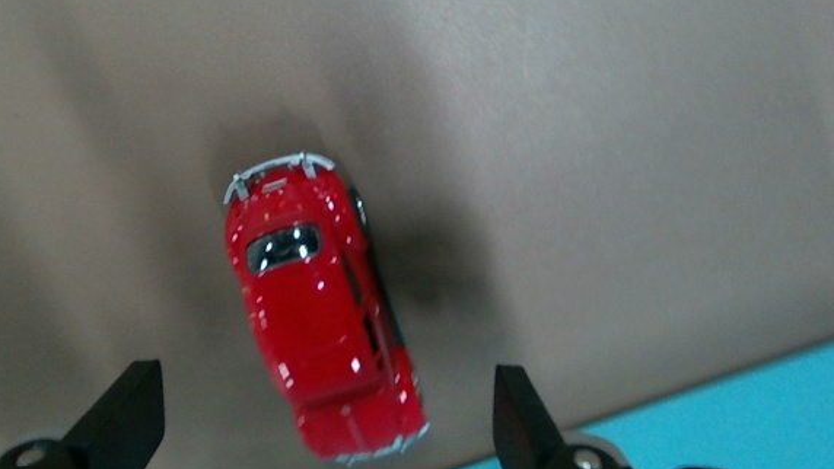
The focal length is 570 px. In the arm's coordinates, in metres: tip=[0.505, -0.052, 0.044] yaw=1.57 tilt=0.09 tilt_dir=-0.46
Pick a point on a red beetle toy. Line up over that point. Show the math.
Red beetle toy: pixel (320, 306)
Spot straight below the gripper: (334, 374)
Error right in the picture ≈ -0.004 m
Error up in the picture ≈ 0.021 m
Picture right, in the arm's axes = (cos(yaw), sin(yaw)) = (cos(1.57), sin(1.57)) = (0.001, 1.000)
Picture up, in the arm's axes = (-sin(yaw), cos(yaw)) = (-1.000, 0.001)
Move = error right × picture right + error up × picture up = -0.004 × (0.001, 1.000) + 0.021 × (-1.000, 0.001) = (-0.021, -0.004) m
Target = tip + move = (0.505, -0.052) + (-0.021, -0.004) = (0.484, -0.056) m
Distance to move = √((-0.021)² + (-0.004)²) = 0.021 m
Lined up already (within 0.02 m)? 0.021 ≥ 0.02, so no
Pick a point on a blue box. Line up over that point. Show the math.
Blue box: pixel (718, 434)
Spot straight below the gripper: (334, 374)
Error right in the picture ≈ 0.138 m
Error up in the picture ≈ -0.047 m
Picture right, in the arm's axes = (cos(yaw), sin(yaw)) = (cos(1.57), sin(1.57)) = (0.001, 1.000)
Picture up, in the arm's axes = (-sin(yaw), cos(yaw)) = (-1.000, 0.001)
Move = error right × picture right + error up × picture up = 0.138 × (0.001, 1.000) + (-0.047) × (-1.000, 0.001) = (0.047, 0.138) m
Target = tip + move = (0.505, -0.052) + (0.047, 0.138) = (0.552, 0.086) m
Distance to move = √(0.047² + 0.138²) = 0.146 m
Lined up already (within 0.02 m)? 0.146 ≥ 0.02, so no
